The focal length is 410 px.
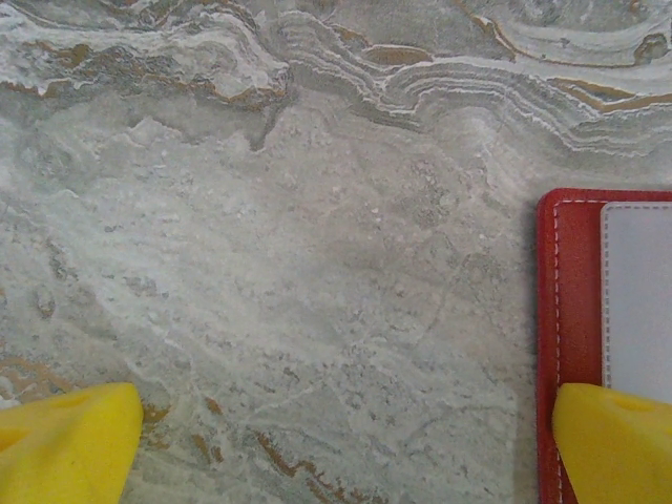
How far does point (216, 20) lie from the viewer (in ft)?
0.342

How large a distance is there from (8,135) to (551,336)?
140mm

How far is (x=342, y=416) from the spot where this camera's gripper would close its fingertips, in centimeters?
0.4

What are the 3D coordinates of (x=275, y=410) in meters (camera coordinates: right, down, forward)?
(-0.015, 0.037, 0.096)

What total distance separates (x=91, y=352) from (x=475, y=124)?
10.8cm

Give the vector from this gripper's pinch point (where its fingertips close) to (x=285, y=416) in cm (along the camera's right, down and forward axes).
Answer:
(-1.4, 0.3, 0.3)

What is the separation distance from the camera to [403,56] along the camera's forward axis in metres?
0.104

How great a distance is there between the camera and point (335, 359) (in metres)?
0.097

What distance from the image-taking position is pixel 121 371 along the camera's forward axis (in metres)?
0.096

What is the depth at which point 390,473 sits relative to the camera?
0.095 m

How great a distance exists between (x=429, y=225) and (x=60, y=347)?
3.65 inches

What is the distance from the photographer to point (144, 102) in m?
0.102

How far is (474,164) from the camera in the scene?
0.333ft

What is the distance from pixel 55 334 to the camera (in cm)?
9.7

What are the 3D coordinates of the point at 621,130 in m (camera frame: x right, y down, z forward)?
(0.070, -0.031, 0.102)

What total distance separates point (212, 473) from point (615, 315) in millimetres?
100

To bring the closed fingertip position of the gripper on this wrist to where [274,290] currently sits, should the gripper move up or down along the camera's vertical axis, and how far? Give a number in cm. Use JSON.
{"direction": "up", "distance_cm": 2.6}

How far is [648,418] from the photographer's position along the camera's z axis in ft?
0.234

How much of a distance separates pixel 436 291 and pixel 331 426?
40mm

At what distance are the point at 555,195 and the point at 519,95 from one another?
0.028m

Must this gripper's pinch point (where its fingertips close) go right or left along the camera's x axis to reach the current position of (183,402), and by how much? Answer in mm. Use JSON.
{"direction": "left", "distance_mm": 38}

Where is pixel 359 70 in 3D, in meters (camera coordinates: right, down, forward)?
(0.005, -0.046, 0.103)
